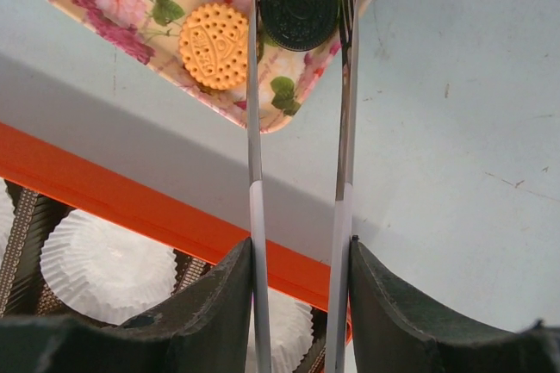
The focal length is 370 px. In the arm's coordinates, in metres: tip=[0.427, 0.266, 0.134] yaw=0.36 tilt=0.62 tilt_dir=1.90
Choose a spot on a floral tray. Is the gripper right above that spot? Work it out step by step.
Floral tray: pixel (122, 35)
Where the gripper would land: (299, 185)
Gap right in the image ≈ -0.106 m
Gap up in the image ≈ 0.096 m
Image right, in the arm's axes = (cos(yaw), sin(yaw)) = (cos(0.36), sin(0.36)) = (0.936, 0.352)
Image up, in the arm's axes = (-sin(yaw), cos(yaw)) = (-0.352, 0.936)
Move = gap right * image right + gap up * image up = -0.106 * (0.936, 0.352) + 0.096 * (-0.352, 0.936) = (-0.133, 0.053) m
Target = tip + move = (0.427, 0.266) + (-0.133, 0.053) = (0.294, 0.319) m
Length of the move = sqrt((-0.133)^2 + 0.053^2) = 0.143 m
Lined up (within 0.02 m)? 0.143 >= 0.02, so no
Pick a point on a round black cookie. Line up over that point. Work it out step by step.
Round black cookie: pixel (299, 21)
Where the gripper would land: (299, 185)
Gap right in the image ≈ 0.000 m
Gap up in the image ≈ 0.103 m
Image right, in the arm's axes = (cos(yaw), sin(yaw)) = (cos(0.36), sin(0.36)) = (0.936, 0.352)
Image up, in the arm's axes = (-sin(yaw), cos(yaw)) = (-0.352, 0.936)
Move = gap right * image right + gap up * image up = 0.000 * (0.936, 0.352) + 0.103 * (-0.352, 0.936) = (-0.036, 0.096) m
Target = tip + move = (0.427, 0.266) + (-0.036, 0.096) = (0.391, 0.362) m
Length of the move = sqrt((-0.036)^2 + 0.096^2) = 0.103 m
Lined up before moving (within 0.02 m)? 0.103 >= 0.02, so no
